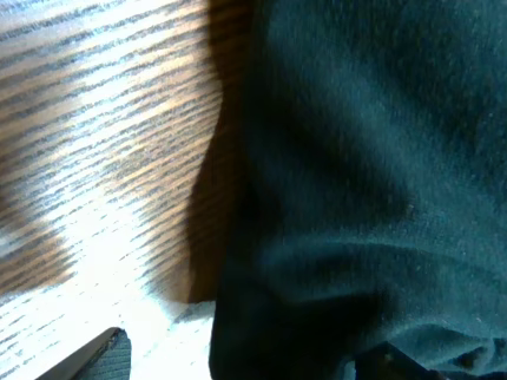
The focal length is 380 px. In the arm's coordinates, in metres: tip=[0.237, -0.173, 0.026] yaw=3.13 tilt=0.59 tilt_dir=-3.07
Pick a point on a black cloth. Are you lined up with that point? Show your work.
Black cloth: pixel (367, 214)
Where the gripper would land: (175, 275)
Gap right in the picture: about 0.040 m
Gap up in the picture: about 0.027 m
Picture right, in the arm's axes = (cos(yaw), sin(yaw)) = (cos(3.13), sin(3.13)) = (-1.000, 0.012)
Picture up, in the arm's axes = (-sin(yaw), cos(yaw)) = (-0.012, -1.000)
Move = gap right * picture right + gap up * picture up = 0.040 * (-1.000, 0.012) + 0.027 * (-0.012, -1.000) = (-0.040, -0.027) m
New position = tip + move = (0.237, -0.173) + (-0.040, -0.027) = (0.197, -0.200) m
Length of the move = sqrt((-0.040)^2 + (-0.027)^2) = 0.048 m
Lined up (within 0.02 m)? 0.048 >= 0.02, so no
